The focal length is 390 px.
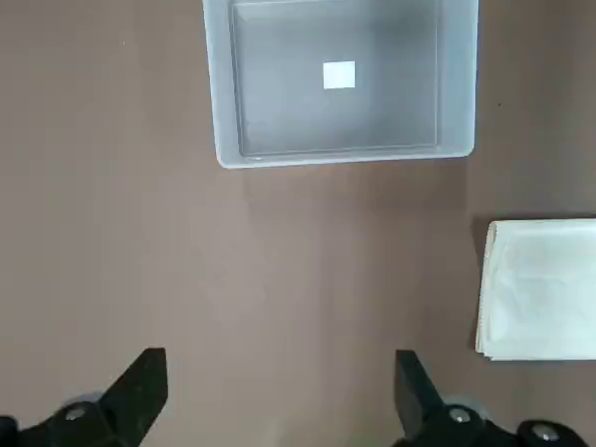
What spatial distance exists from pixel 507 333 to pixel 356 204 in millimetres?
321

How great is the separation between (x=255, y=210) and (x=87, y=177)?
262 mm

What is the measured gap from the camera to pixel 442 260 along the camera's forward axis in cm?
60.5

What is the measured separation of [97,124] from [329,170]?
13.88 inches

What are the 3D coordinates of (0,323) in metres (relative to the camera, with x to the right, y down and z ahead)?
(-0.492, 0.166, 0.645)

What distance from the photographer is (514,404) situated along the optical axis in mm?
640

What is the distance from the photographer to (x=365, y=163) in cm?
58.4

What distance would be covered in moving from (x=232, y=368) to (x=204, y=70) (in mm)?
469

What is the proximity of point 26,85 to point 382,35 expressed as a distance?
52.5 cm

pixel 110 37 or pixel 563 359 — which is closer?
pixel 110 37

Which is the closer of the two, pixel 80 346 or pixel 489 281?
pixel 489 281

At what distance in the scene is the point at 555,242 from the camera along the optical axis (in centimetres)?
58.3

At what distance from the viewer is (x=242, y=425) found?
0.66 m

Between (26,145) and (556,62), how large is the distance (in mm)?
792

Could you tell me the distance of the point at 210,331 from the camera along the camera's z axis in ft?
2.08

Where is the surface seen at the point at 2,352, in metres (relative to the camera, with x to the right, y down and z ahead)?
(-0.496, 0.216, 0.653)

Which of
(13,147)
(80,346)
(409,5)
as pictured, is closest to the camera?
(409,5)

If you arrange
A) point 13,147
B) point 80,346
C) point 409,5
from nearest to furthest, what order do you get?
point 409,5, point 13,147, point 80,346

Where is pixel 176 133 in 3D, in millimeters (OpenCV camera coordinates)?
(-181, -135, 585)

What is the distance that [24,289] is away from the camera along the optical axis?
2.079ft

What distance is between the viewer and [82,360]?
65.1 cm

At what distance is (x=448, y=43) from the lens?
1.735 feet
